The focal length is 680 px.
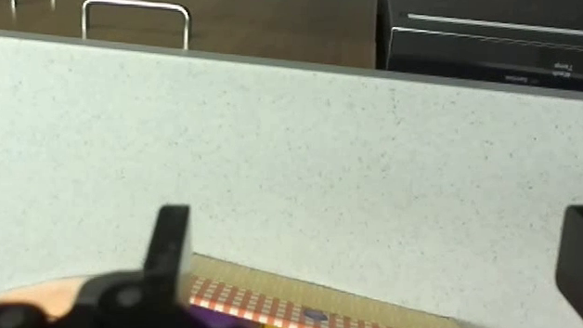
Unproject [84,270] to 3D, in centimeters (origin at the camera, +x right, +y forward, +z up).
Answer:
(-19.0, 61.7, -9.8)

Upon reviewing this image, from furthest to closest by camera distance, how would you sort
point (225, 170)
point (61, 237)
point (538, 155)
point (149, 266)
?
point (61, 237)
point (225, 170)
point (538, 155)
point (149, 266)

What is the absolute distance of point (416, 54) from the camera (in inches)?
22.84

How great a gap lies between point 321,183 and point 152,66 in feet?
0.541

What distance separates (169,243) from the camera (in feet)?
0.441

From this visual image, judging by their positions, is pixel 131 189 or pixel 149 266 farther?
pixel 131 189

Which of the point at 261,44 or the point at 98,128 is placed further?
the point at 261,44

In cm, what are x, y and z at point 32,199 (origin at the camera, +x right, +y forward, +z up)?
(-23.4, 59.9, -3.2)

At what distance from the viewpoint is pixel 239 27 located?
0.719m

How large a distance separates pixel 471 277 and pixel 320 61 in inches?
8.42

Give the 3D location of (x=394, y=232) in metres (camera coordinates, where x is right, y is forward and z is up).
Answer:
(0.081, 0.556, -0.055)

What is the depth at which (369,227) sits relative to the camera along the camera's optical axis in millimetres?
557

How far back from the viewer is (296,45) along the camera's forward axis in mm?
647

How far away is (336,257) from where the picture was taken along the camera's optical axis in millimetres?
572

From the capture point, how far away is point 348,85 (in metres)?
0.519

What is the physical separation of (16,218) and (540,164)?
447mm

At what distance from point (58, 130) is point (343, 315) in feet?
0.927

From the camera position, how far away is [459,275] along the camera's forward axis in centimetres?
56.1

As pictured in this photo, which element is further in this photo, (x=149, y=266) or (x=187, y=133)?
(x=187, y=133)

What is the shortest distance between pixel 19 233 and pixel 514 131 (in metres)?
0.436

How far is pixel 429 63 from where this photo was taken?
578mm

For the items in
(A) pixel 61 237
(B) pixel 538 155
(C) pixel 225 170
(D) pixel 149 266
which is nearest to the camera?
(D) pixel 149 266

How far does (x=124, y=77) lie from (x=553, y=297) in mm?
383
